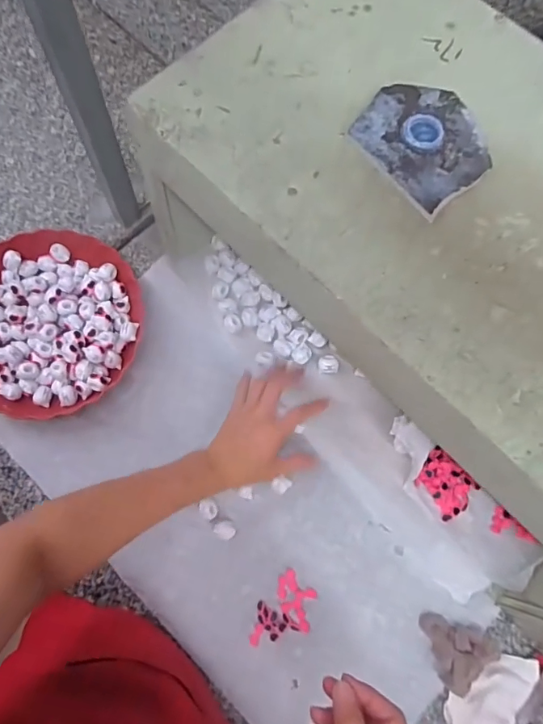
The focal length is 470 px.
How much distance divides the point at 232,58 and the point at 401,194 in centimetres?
18.6

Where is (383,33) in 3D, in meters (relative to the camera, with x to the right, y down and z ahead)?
(0.091, -0.275, 0.410)

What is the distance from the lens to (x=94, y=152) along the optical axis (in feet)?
1.668

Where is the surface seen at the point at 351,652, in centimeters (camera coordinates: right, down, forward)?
(8.7, 32.9, 53.6)

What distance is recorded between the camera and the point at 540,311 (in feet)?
1.126

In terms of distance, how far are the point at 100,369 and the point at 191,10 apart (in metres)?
0.639

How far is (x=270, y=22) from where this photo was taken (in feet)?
1.338

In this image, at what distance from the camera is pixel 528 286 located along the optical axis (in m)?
0.347

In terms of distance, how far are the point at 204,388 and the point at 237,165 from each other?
307 mm

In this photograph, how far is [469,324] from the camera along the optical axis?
1.108 feet

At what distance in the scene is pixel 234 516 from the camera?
55.4cm

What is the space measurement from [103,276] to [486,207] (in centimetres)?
44.1

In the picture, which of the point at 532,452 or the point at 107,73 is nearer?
the point at 532,452

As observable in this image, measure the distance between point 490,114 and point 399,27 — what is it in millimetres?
115

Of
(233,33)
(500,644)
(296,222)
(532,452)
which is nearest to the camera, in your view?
(532,452)

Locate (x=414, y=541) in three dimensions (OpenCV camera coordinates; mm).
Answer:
(163, 210, 563)

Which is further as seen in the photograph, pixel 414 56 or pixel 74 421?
pixel 74 421

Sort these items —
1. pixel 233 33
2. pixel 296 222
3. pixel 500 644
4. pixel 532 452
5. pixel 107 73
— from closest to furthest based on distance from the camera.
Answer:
pixel 532 452, pixel 296 222, pixel 233 33, pixel 500 644, pixel 107 73

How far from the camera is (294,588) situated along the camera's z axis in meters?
0.541

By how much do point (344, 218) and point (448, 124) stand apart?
0.112 metres

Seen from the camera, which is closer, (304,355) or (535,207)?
(535,207)

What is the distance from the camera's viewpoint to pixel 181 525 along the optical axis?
0.539 meters

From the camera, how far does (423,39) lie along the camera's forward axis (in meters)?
0.413
